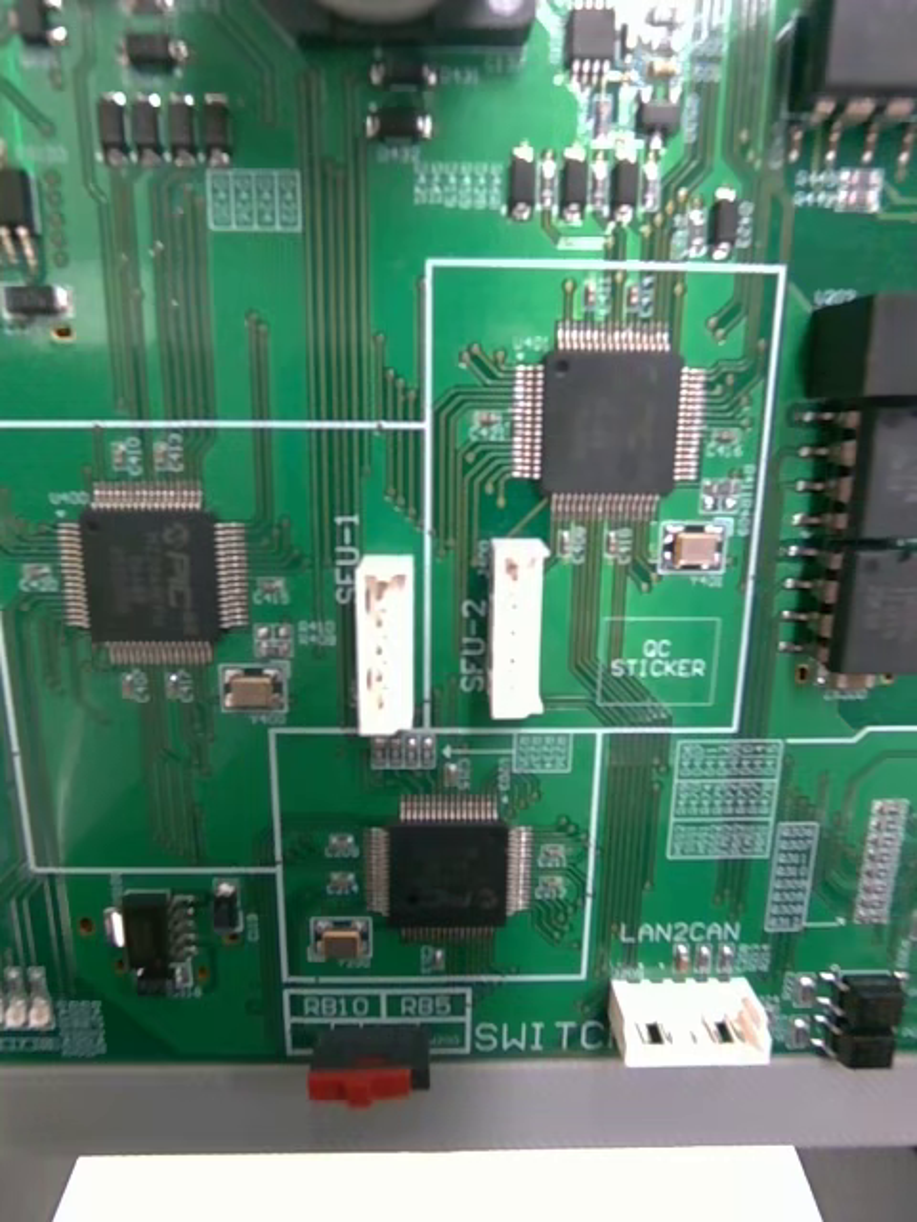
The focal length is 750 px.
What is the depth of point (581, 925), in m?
0.07
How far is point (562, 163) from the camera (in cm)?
5.0
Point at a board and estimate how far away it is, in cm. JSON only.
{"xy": [281, 354], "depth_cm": 5.3}
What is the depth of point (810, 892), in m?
0.06
